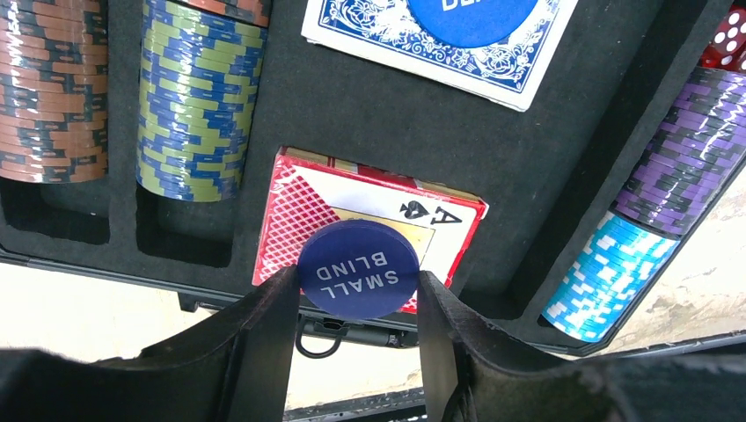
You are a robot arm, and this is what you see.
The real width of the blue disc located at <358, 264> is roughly 4.5cm.
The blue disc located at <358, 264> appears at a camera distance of 14.2cm.
